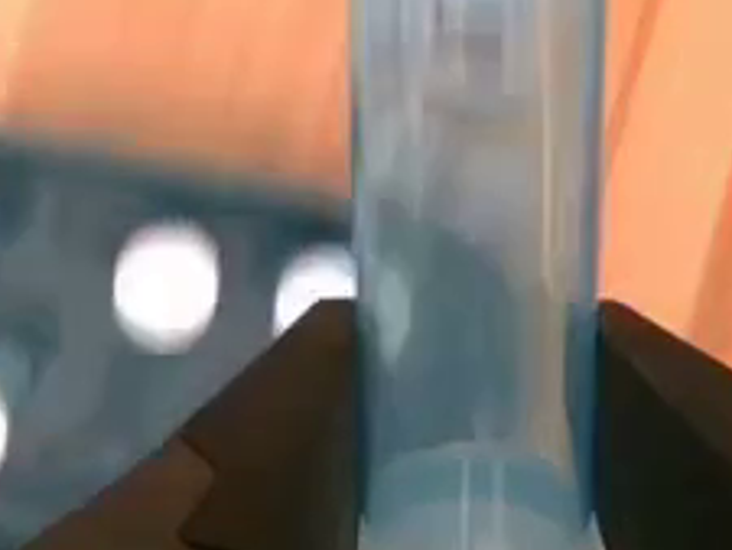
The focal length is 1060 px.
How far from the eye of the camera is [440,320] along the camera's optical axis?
0.092 meters

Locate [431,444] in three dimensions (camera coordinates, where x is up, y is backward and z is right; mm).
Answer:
(-15, -95, 6)

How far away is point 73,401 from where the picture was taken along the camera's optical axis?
1.088ft

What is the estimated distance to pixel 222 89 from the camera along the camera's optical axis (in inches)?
12.71

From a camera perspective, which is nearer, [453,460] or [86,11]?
[453,460]

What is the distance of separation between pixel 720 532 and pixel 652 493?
12 mm

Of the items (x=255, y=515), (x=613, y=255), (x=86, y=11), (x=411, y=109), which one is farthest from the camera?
(x=613, y=255)

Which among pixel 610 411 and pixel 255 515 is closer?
pixel 255 515

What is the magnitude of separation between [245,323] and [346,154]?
6.2 cm

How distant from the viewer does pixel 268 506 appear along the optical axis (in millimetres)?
66

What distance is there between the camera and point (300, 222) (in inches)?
13.03

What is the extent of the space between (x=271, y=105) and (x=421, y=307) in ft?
0.796

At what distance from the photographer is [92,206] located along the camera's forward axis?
0.322 metres

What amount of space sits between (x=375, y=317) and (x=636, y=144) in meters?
0.273

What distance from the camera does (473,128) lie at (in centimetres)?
8.8

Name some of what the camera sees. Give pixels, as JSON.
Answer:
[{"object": "clear blue bottle", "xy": [473, 239]}]

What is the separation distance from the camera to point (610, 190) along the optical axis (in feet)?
1.150

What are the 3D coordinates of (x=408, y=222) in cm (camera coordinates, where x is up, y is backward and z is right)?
(0.5, -9.1, 0.4)
